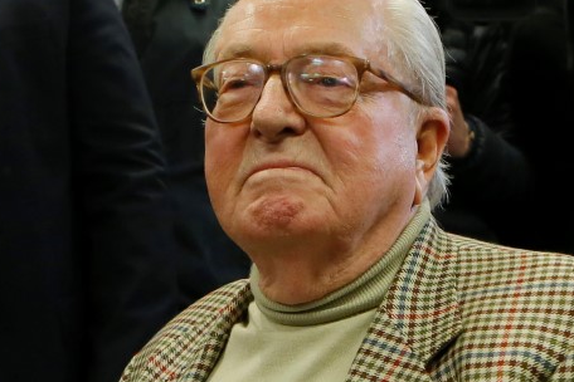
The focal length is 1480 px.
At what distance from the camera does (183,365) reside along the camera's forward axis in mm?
1889

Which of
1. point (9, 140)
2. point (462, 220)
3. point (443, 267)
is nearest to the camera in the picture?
point (443, 267)

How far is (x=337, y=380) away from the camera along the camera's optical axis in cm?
168

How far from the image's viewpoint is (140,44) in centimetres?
276

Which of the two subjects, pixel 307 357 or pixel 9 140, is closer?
pixel 307 357

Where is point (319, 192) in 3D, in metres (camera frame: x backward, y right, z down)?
(-1.73, 0.04, 0.00)

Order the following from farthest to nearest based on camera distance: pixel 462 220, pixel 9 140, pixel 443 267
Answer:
pixel 462 220 > pixel 9 140 > pixel 443 267

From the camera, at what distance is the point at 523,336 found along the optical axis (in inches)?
60.5

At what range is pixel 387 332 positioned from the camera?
5.34 ft

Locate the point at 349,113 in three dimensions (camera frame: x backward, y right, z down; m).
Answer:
(-1.75, 0.07, -0.09)

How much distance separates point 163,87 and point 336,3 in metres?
0.98

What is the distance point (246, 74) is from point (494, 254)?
38 cm

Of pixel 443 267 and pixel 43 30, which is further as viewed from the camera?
pixel 43 30

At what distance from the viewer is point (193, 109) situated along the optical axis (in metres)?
2.70

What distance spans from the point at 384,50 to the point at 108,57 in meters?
0.79

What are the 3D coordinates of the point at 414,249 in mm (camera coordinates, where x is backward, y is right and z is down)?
(-1715, 148, 68)

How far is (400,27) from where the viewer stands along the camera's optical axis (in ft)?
5.93

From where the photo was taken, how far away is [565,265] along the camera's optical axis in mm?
1587

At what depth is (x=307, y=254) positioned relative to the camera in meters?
1.74

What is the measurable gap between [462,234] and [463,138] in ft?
0.67

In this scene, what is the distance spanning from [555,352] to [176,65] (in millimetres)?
1373

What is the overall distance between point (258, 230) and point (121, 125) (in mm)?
767

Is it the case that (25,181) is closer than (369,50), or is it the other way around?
(369,50)
